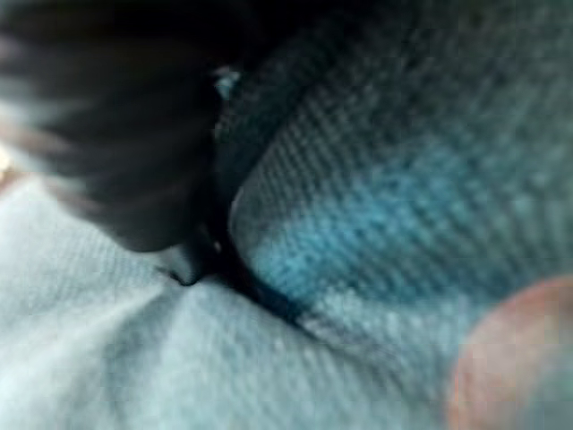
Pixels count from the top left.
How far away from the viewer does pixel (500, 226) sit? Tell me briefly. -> Around 0.043 metres.
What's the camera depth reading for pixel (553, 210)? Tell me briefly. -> I'd estimate 0.041 metres.
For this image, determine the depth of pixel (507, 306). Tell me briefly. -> The camera is 0.044 metres from pixel (507, 306).
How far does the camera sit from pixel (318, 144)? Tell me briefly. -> Somewhere near 0.063 metres.
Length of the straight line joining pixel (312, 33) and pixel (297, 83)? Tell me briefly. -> About 0.010 metres, straight-line.
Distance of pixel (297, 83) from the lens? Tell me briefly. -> It's roughly 0.065 metres from the lens.
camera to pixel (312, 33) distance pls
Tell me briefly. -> Around 0.060 metres.
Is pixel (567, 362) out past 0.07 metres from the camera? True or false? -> False
